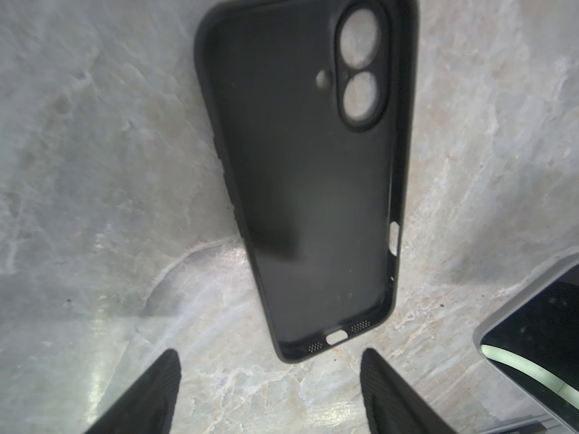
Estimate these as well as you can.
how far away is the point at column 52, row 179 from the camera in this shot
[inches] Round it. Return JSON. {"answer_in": 3}
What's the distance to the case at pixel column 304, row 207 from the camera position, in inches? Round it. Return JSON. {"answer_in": 4}
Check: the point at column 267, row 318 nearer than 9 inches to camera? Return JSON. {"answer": true}
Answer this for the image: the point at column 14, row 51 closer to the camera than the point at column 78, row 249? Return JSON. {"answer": true}
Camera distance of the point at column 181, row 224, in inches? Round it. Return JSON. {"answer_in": 4}
